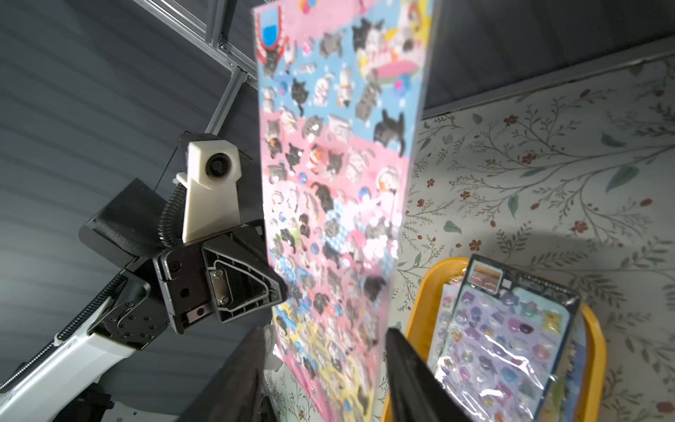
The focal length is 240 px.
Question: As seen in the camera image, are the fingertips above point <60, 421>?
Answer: yes

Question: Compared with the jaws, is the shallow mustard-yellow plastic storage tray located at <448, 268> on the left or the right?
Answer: right

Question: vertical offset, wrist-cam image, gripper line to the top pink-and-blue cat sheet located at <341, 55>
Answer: 9.5 centimeters up

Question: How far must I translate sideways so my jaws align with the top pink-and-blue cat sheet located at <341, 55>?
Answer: 0.4 centimeters right

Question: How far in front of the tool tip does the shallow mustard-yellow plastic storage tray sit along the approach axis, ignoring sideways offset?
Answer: 17.6 centimeters

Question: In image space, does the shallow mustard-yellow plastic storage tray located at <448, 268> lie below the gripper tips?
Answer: no

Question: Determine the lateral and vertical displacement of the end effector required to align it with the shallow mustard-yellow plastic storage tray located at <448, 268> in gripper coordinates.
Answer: 15.4 centimeters right / 11.3 centimeters down

